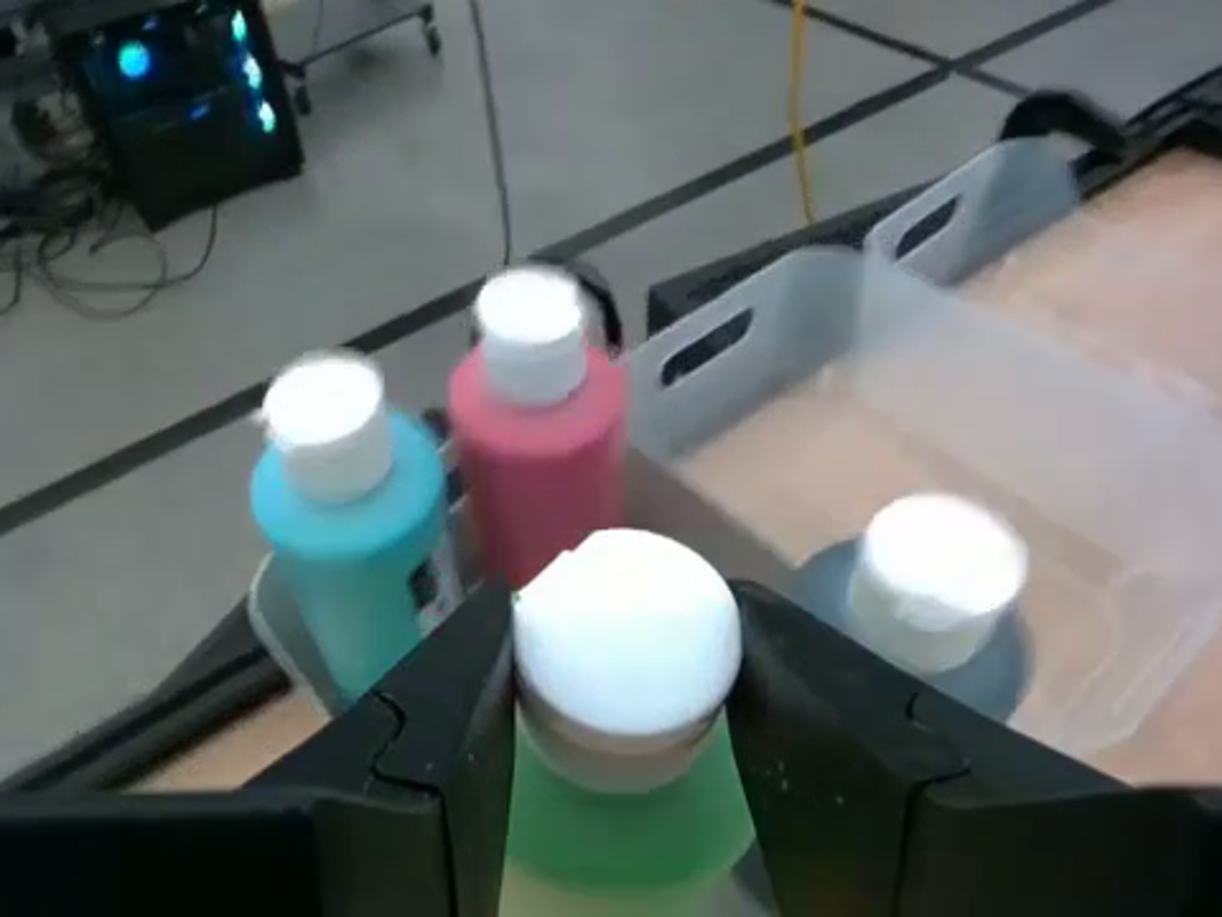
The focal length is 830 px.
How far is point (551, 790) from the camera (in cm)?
10.6
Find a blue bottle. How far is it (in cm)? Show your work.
Pixel: (350, 482)
Endpoints: (272, 559), (442, 466)
Span in the image = √((442 - 272)² + (559 - 466)²) = 194 px
Physical span ≈ 4.9 cm
Depth = focal length · physical span / span in the image = 830 · 4.9 / 194 = 21.0 cm
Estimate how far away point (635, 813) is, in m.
0.105
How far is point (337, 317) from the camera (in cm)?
185.9
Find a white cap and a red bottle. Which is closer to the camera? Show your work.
White cap: at (625, 625), depth ≈ 9.2 cm
Red bottle: at (535, 383), depth ≈ 21.1 cm
Compare the depths: 9.2 < 21.1
Closer: white cap
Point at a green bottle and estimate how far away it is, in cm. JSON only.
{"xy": [632, 826], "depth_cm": 10.5}
